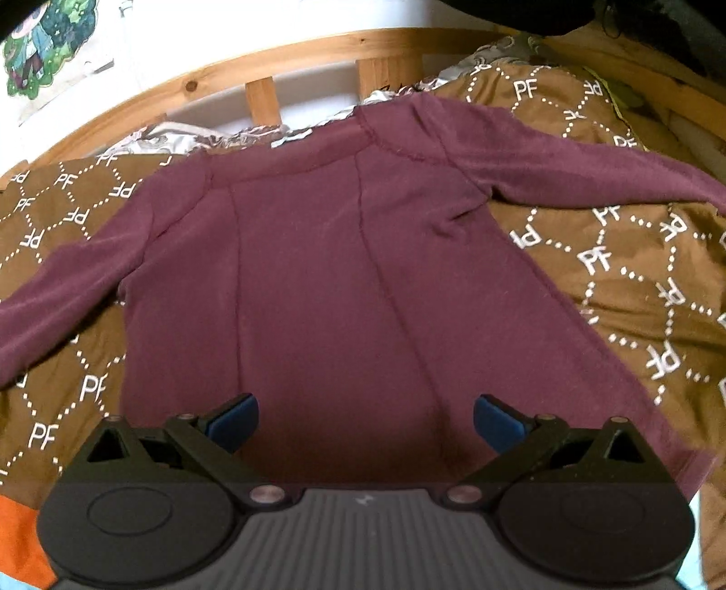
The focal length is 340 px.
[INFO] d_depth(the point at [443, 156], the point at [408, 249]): 0.045 metres
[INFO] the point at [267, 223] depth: 0.293 metres
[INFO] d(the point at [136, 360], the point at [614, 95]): 0.605 metres
